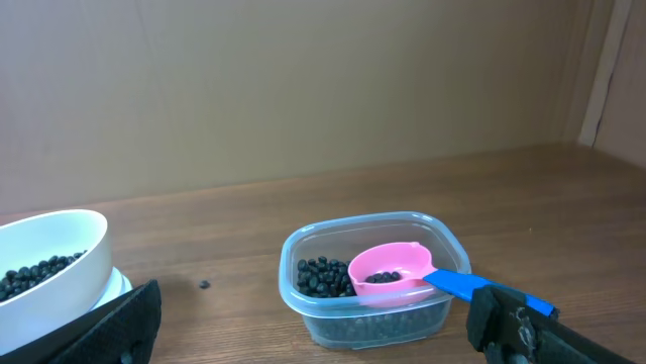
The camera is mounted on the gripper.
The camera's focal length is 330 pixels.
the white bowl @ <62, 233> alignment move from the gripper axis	left: 29.6 centimetres; down: 13.6 centimetres
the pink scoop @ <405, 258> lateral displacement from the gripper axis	right: 8.2 centimetres
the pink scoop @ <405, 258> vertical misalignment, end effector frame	down: 12.8 centimetres
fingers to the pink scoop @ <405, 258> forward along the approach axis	18.6 centimetres
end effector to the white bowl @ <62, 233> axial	23.8 centimetres
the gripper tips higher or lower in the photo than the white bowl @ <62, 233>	lower
